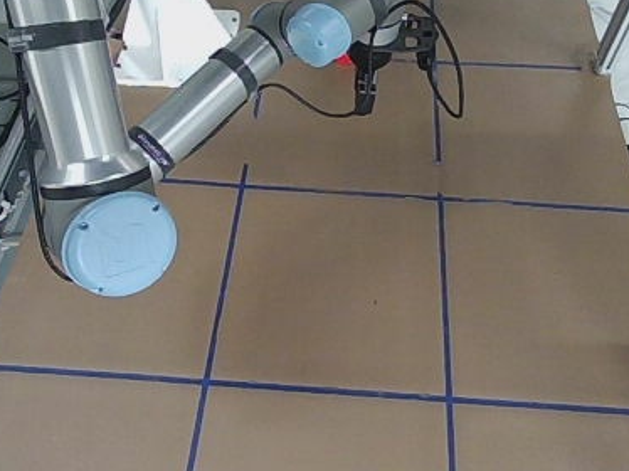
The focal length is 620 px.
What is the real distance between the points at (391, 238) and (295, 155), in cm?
27.9
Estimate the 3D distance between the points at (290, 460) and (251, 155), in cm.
62.0
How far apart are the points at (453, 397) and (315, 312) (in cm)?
27.3
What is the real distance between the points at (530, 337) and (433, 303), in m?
0.175
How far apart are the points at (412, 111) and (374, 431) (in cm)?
70.3
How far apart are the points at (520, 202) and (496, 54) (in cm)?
44.5
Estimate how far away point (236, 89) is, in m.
0.857
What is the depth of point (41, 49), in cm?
59.7
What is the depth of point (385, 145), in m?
1.320
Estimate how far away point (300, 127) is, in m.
1.350
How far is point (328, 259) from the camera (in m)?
1.157
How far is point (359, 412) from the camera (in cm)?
99.7
